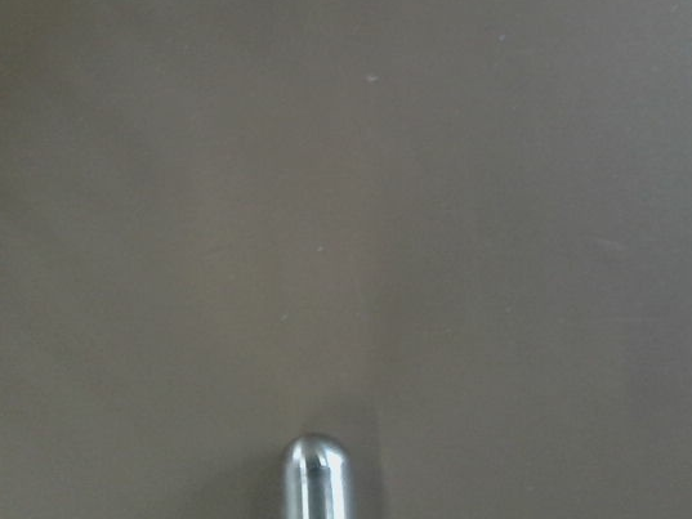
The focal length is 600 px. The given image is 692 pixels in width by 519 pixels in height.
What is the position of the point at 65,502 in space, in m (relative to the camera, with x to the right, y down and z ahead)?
(-0.099, 0.086, 0.209)

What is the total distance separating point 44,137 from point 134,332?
8.2cm

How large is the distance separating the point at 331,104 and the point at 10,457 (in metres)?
0.172

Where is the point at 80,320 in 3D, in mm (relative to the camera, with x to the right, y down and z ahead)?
(-96, 22, 216)

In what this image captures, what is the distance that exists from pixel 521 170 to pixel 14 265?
189 mm

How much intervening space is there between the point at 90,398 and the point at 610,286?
0.622 feet

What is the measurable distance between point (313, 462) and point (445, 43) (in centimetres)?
15.7

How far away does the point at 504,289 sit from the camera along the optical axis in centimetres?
21.5

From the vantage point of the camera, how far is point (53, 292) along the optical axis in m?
0.218

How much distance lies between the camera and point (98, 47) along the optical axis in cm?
22.8

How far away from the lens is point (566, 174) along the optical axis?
0.219 m

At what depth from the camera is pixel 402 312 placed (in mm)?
214

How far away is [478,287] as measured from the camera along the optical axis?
215 millimetres

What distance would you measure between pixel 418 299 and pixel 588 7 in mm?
127

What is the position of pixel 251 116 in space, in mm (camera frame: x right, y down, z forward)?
(-35, -53, 223)

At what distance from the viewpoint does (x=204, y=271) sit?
217 millimetres

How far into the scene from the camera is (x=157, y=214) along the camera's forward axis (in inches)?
8.67

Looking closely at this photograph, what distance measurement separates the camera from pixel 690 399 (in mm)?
209
